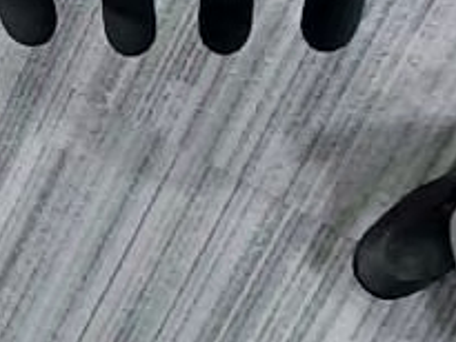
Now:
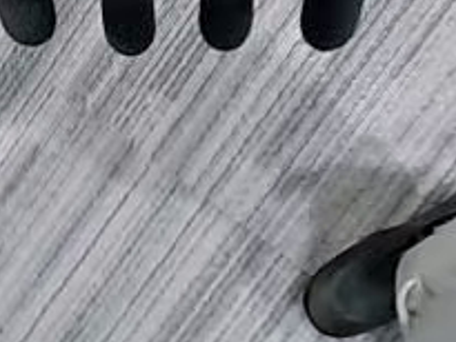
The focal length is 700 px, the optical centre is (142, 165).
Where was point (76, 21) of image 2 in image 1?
[86, 21]
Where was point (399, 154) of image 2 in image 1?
[430, 105]
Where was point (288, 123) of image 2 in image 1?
[312, 91]
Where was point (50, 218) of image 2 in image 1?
[86, 219]
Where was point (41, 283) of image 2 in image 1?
[86, 284]
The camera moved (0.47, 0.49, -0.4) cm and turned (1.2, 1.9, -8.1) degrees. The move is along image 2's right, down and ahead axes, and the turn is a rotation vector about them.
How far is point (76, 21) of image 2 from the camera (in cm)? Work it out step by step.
Match in image 1: (86, 21)
Lens distortion: small
Corrected for the turn = (86, 21) rotated by (-1.2, -1.9, 8.1) degrees = (83, 28)
Shift in x = 83 − 76 = 7 px, too small to triangulate
Estimated depth ≈ 59.4 cm
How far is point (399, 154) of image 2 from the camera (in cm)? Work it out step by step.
Match in image 1: (430, 105)
Lens distortion: small
Corrected for the turn = (430, 105) rotated by (-1.2, -1.9, 8.1) degrees = (407, 159)
Shift in x = 407 − 399 = 8 px, too small to triangulate
Estimated depth ≈ 55.8 cm
